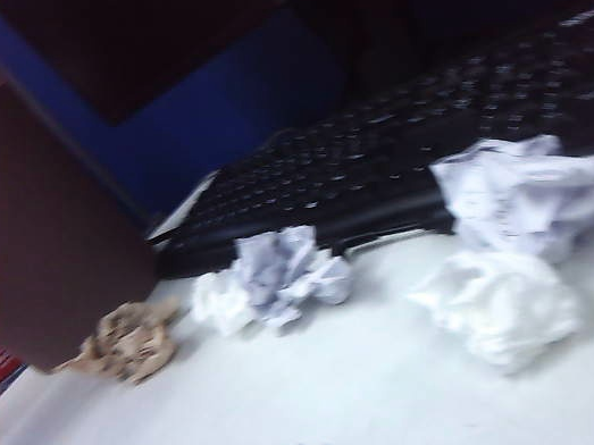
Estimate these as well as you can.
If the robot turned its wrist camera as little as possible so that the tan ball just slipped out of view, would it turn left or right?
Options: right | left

right

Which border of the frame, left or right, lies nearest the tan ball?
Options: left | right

left

